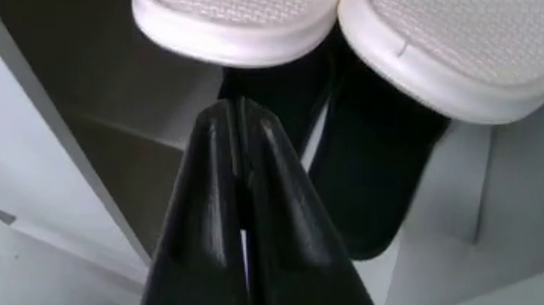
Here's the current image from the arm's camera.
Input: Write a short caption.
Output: A gripper's view of pale-soled footwear and dark items in a pale, shelf-like space.
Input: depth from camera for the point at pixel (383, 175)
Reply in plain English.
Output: Depth: 412 millimetres.
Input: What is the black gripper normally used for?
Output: Grasping and holding objects.
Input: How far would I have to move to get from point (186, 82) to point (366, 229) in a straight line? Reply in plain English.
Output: About 198 millimetres.
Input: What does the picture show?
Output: A black gripper reaches toward dark footwear-like items, with the rounded ends of two pale, textured soles above them.
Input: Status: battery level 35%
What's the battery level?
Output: The battery level is 35%.
